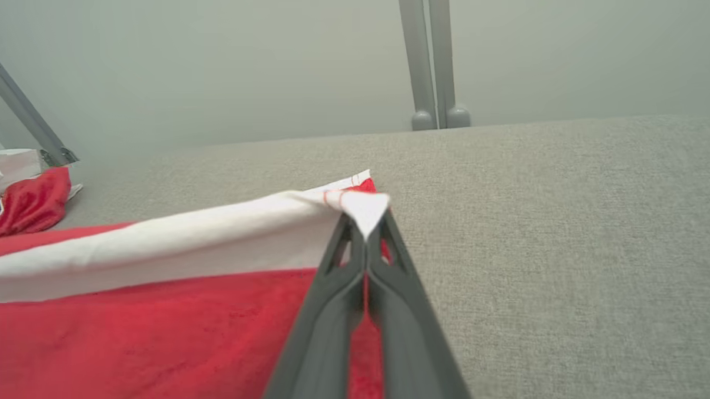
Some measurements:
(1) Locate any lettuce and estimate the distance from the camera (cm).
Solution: lettuce not visible
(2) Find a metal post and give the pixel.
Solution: (438, 24)
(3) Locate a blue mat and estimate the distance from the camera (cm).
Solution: blue mat not visible
